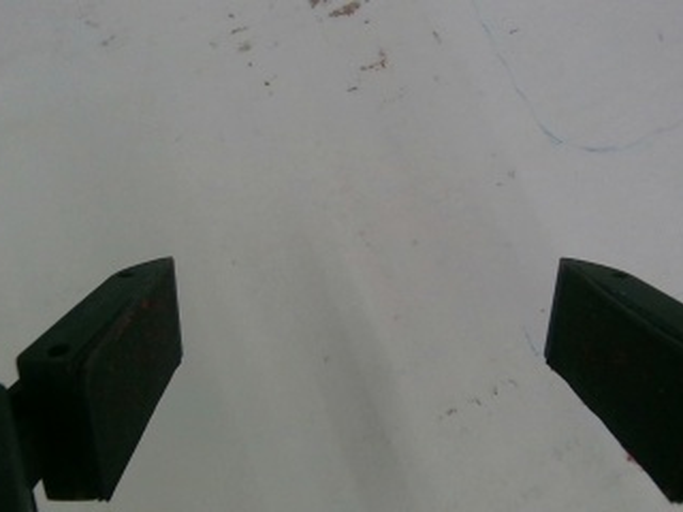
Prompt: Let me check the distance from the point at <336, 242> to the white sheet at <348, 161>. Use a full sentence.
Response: The straight-line distance between the point at <336, 242> and the white sheet at <348, 161> is 3.9 cm.

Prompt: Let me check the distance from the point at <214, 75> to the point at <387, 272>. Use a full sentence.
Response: The straight-line distance between the point at <214, 75> and the point at <387, 272> is 12.6 cm.

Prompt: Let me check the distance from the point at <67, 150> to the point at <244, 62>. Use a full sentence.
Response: The straight-line distance between the point at <67, 150> and the point at <244, 62> is 9.4 cm.

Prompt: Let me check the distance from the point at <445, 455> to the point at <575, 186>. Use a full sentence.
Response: The straight-line distance between the point at <445, 455> and the point at <575, 186> is 13.6 cm.

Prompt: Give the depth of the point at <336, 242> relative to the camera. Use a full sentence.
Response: The distance from the camera to the point at <336, 242> is 20.9 cm.

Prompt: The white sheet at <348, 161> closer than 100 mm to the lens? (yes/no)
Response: no

